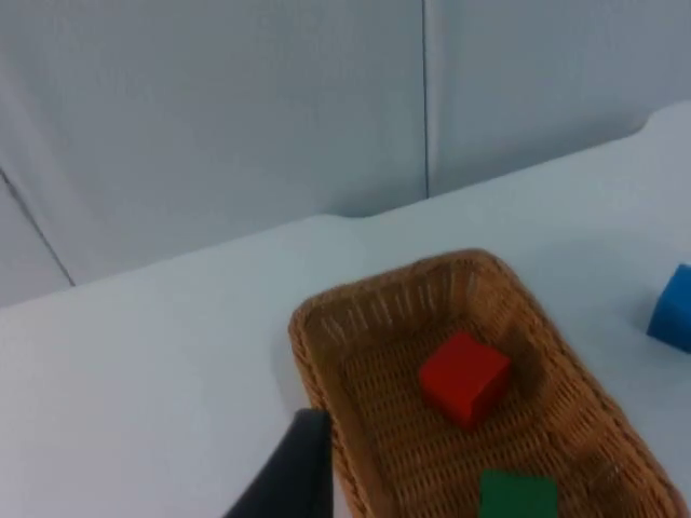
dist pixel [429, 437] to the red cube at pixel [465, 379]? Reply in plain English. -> Around 2.4 inches, point to point.
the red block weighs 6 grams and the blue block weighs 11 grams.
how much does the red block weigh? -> the red block weighs 6 grams.
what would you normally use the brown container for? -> it's normally used for holding or carrying small things.
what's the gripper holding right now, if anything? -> nothing that can be seen
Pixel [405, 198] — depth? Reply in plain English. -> Around 30.0 inches.
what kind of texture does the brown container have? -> it has a woven, wicker-like texture.
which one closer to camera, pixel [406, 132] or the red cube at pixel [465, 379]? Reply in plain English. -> The red cube at pixel [465, 379].
